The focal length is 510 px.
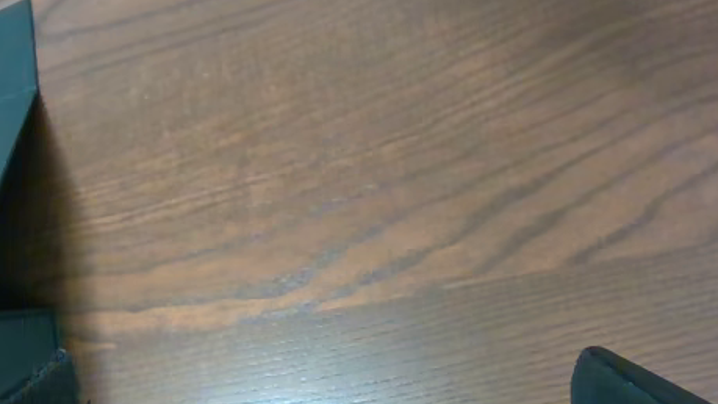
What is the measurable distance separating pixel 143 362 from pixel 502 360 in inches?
8.69

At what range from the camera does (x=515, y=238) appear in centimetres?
28.0

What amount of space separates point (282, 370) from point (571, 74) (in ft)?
0.77

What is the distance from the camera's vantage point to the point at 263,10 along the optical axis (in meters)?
0.33

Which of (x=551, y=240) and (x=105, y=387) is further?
(x=105, y=387)

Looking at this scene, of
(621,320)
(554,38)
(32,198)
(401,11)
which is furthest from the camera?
(32,198)

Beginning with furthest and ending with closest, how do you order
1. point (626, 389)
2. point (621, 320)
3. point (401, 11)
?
point (401, 11), point (621, 320), point (626, 389)

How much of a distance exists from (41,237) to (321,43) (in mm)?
242

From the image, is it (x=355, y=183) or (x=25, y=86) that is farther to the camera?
(x=25, y=86)

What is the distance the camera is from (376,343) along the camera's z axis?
28.8 cm

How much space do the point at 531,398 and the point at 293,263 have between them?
0.485ft

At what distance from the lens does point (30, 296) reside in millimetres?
343

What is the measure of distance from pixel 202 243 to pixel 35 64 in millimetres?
203

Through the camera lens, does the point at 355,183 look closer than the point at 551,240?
No

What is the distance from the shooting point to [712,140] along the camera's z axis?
266 mm

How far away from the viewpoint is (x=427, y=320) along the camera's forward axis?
0.933 ft

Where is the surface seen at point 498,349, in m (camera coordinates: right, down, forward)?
(0.073, 0.078, 0.275)

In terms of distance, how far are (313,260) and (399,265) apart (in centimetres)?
5.1

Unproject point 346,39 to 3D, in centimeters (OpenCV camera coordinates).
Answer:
(-0.8, -10.0, 31.5)

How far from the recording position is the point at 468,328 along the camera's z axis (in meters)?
0.28

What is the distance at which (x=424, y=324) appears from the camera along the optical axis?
0.933 feet

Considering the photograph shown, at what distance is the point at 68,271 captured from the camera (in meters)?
0.34

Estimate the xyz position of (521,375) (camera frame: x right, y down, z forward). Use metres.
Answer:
(0.084, 0.090, 0.271)
